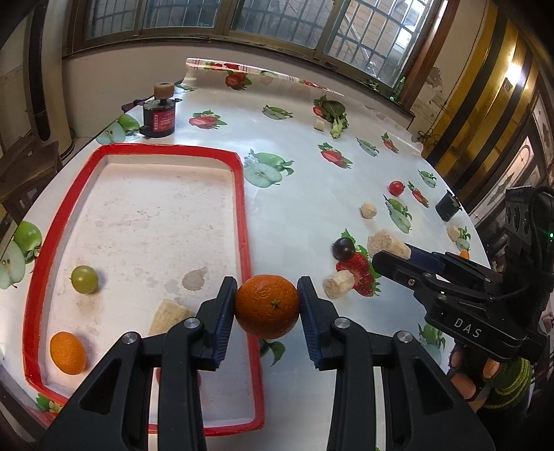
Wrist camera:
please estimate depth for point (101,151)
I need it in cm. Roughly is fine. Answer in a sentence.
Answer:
In camera coordinates, point (101,151) has a depth of 21 cm.
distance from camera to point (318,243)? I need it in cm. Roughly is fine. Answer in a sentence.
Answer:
From where the picture was taken, point (318,243) is about 25 cm away.
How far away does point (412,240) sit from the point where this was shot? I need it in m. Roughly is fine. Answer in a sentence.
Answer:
In this image, the depth of point (412,240) is roughly 0.32 m.
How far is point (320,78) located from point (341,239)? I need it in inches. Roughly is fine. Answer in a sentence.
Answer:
The distance from point (320,78) to point (341,239) is 49 in.
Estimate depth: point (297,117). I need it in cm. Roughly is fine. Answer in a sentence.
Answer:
The range from the camera to point (297,117) is 50 cm.
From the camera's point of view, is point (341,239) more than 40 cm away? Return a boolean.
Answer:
false
